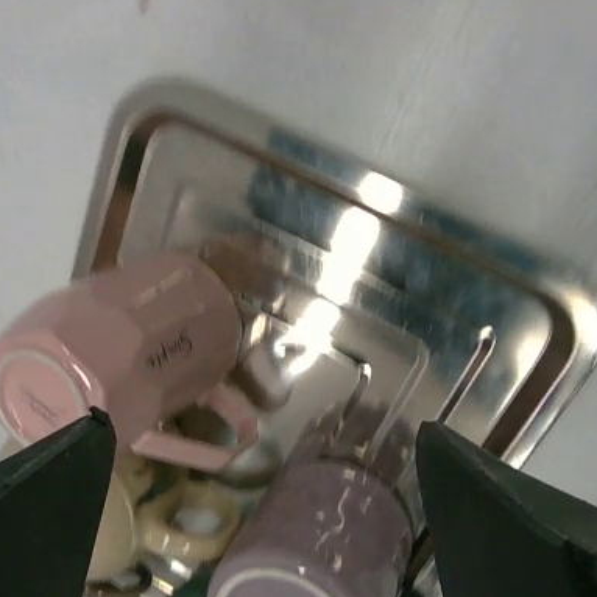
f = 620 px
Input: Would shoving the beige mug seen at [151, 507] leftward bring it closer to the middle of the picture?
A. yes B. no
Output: B.
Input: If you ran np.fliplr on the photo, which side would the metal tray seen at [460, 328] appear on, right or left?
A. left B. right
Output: A.
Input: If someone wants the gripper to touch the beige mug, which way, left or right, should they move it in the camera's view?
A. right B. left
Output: B.
